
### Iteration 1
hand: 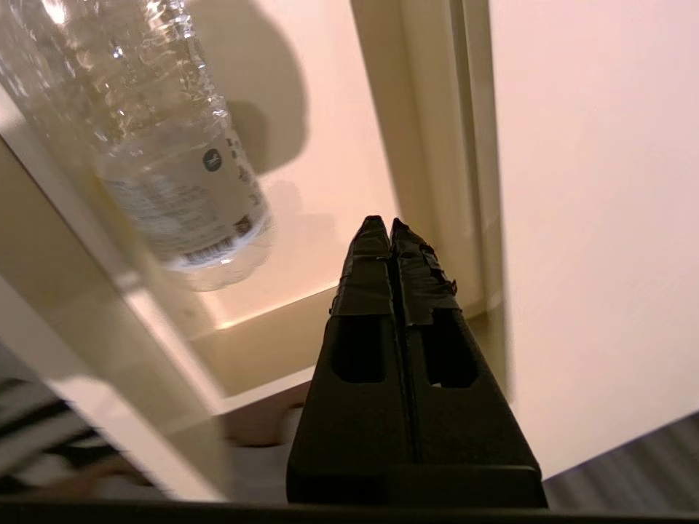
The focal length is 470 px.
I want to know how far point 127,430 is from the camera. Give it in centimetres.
21.3

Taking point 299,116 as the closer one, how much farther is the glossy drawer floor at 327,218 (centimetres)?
4.9

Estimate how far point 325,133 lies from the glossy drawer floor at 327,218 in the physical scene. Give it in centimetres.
6.1

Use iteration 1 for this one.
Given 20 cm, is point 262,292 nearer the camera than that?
no

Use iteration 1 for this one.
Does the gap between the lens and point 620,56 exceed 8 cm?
yes


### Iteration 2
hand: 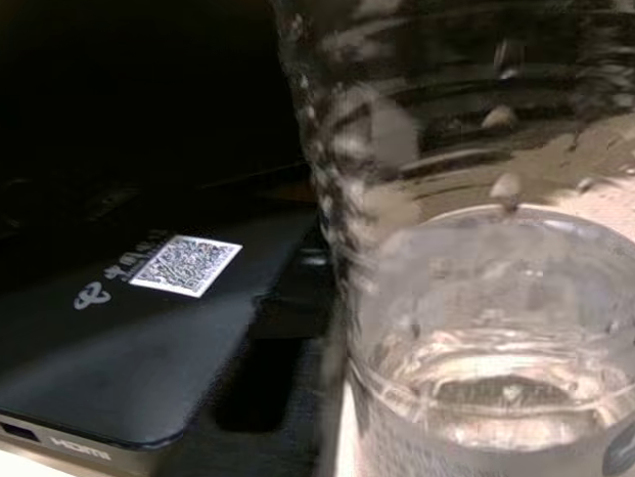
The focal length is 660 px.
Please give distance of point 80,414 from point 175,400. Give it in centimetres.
2.4

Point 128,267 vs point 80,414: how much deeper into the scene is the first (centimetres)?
4.3

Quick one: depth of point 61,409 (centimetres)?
18.4

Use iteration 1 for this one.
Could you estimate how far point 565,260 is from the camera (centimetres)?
21.8

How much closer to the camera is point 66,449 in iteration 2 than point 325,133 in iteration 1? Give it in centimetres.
9.3

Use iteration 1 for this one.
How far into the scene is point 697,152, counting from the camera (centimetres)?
20.0

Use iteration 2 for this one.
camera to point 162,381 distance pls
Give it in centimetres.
18.6

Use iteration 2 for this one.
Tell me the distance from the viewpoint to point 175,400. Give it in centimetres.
18.1

